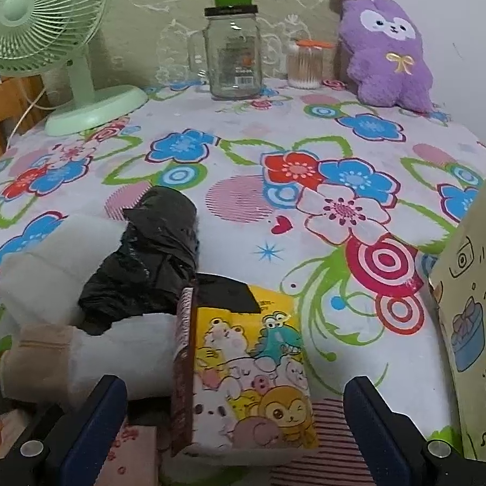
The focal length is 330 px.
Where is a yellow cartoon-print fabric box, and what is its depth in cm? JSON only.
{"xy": [241, 406], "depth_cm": 10.7}
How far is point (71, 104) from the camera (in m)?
0.436
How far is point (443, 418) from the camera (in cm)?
12.5
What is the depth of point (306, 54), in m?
0.390
